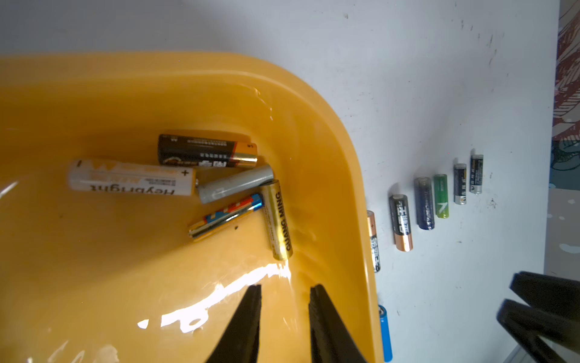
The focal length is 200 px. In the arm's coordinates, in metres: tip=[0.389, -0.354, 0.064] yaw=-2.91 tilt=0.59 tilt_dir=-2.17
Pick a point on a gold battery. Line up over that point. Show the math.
Gold battery: pixel (278, 235)
Spot straight below the gripper: (257, 253)
Offset right in the picture ≈ 0.011 m
Offset up in the picture ≈ 0.014 m
Picture right, in the arm's axes = (cos(yaw), sin(yaw)) = (cos(-2.91), sin(-2.91)) = (-0.973, -0.230)
Picture up, in the arm's axes = (-sin(yaw), cos(yaw)) = (0.230, -0.973)
Move = offset right · picture right + offset up · picture up = 0.011 · (-0.973, -0.230) + 0.014 · (0.230, -0.973) = (-0.007, -0.016) m
Target = tip + move = (0.389, -0.354) + (-0.007, -0.016) = (0.382, -0.370) m
Distance to move = √((-0.007)² + (-0.016)²) = 0.017 m
Lined up before the move (within 0.02 m)? 0.017 < 0.02, so yes
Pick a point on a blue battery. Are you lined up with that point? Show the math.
Blue battery: pixel (423, 191)
Spot straight below the gripper: (257, 253)
Offset right in the picture ≈ 0.158 m
Offset up in the picture ≈ 0.031 m
Picture right, in the arm's axes = (cos(yaw), sin(yaw)) = (cos(-2.91), sin(-2.91)) = (-0.973, -0.230)
Picture up, in the arm's axes = (-sin(yaw), cos(yaw)) = (0.230, -0.973)
Move = offset right · picture right + offset up · picture up = 0.158 · (-0.973, -0.230) + 0.031 · (0.230, -0.973) = (-0.147, -0.067) m
Target = tip + move = (0.389, -0.354) + (-0.147, -0.067) = (0.242, -0.421) m
Distance to move = √((-0.147)² + (-0.067)²) = 0.162 m
Lined up (within 0.02 m)? 0.162 ≥ 0.02, so no
